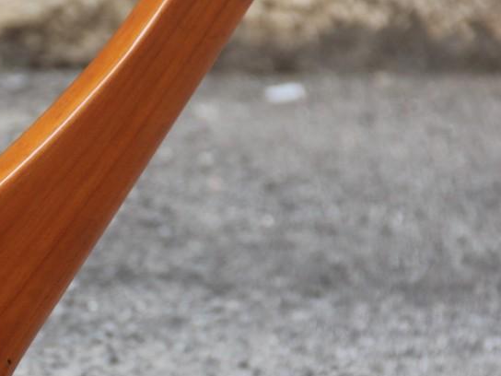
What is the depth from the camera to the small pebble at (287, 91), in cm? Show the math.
Edge pixels: (263, 96), (306, 90)
True span across the view ≈ 3.0 cm
Span in pixels = sqrt((306 - 263)^2 + (96 - 90)^2) = 43 px
Focal length ≈ 4910 px
Distance = focal length * true span / span in pixels = 4910 * 3.0 / 43 = 342.6 cm
